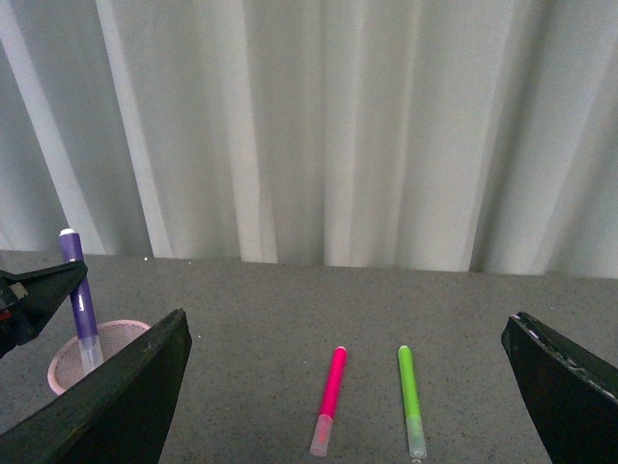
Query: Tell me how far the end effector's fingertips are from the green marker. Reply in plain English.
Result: 32.5 centimetres in a straight line.
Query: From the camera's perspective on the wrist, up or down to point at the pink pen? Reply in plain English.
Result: In the picture, down.
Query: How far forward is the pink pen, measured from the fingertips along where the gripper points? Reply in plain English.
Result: The pink pen: 13.6 centimetres.
